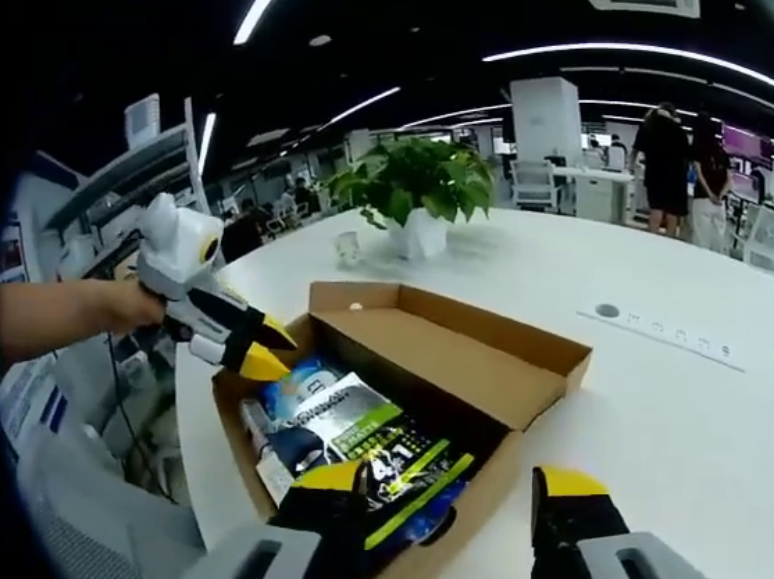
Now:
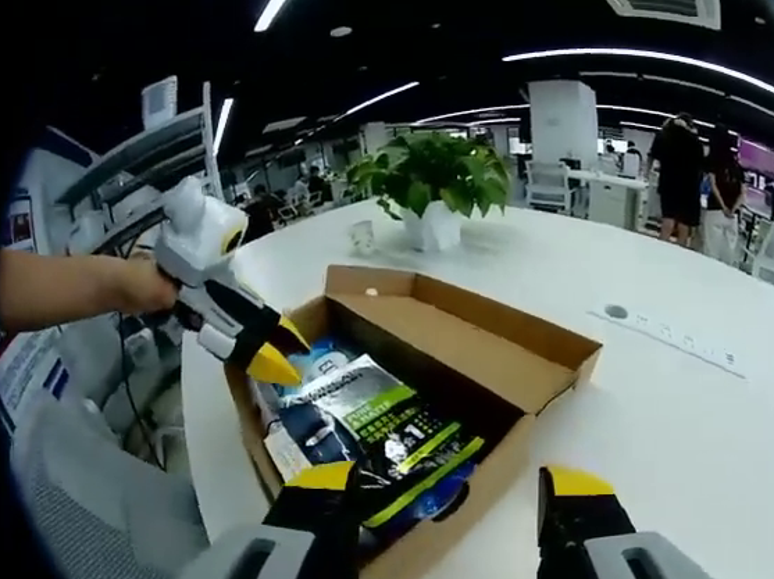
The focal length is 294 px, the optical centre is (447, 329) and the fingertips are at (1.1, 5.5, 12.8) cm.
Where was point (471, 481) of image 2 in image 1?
[460, 501]
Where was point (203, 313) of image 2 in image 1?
[192, 324]
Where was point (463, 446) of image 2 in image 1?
[452, 464]
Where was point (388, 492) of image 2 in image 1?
[379, 514]
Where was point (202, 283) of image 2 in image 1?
[185, 295]
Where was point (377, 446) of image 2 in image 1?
[367, 466]
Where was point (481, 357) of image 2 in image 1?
[469, 369]
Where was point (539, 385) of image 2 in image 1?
[527, 398]
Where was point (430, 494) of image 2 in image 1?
[420, 516]
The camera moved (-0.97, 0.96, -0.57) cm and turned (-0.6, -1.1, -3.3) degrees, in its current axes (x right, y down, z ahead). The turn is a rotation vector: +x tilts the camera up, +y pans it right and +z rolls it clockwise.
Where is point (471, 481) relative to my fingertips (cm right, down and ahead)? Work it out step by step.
In image 1: (460, 501)
Lens distortion: too large to triangulate
Depth by eye ≈ 13.9 cm
Right of the camera ≈ 1.3 cm
Down from the camera ≈ 8.0 cm
Offset = (right, down, depth) - fingertips = (1.3, 8.0, 13.9) - (1.1, 5.5, 12.8) = (0.2, 2.5, 1.1) cm
Between the fingers? no
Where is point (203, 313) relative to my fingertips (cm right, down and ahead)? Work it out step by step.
In image 1: (192, 324)
Lens distortion: too large to triangulate
Depth by eye ≈ 17.4 cm
Right of the camera ≈ -19.4 cm
Down from the camera ≈ -1.3 cm
Offset = (right, down, depth) - fingertips = (-19.4, -1.3, 17.4) - (1.1, 5.5, 12.8) = (-20.5, -6.8, 4.6) cm
Between the fingers? no
